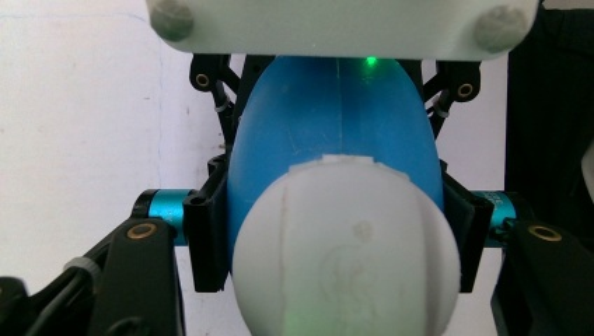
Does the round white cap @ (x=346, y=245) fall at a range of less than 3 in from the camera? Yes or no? Yes
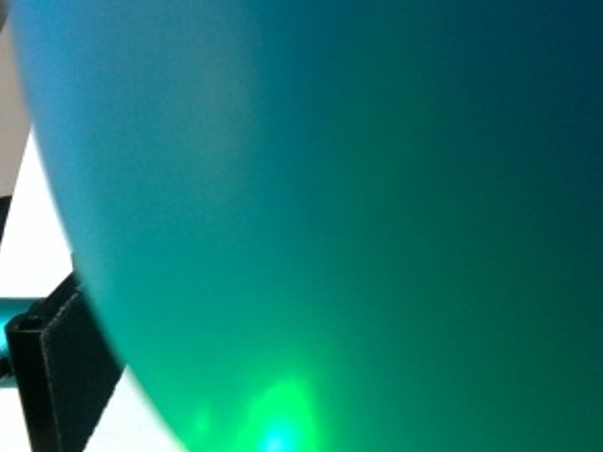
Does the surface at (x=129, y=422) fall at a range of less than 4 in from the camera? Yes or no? No
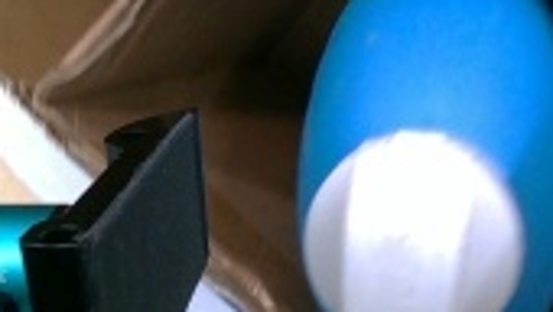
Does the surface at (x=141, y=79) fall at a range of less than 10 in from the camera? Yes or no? Yes
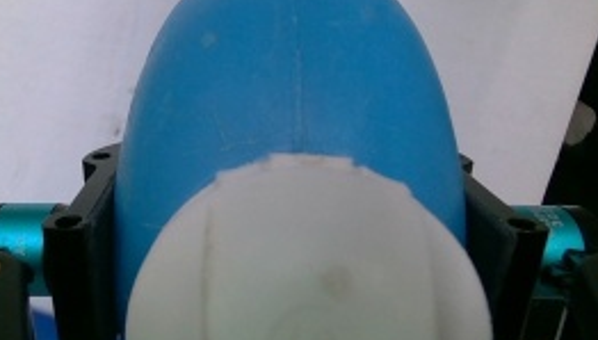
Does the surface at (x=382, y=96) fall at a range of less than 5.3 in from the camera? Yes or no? Yes
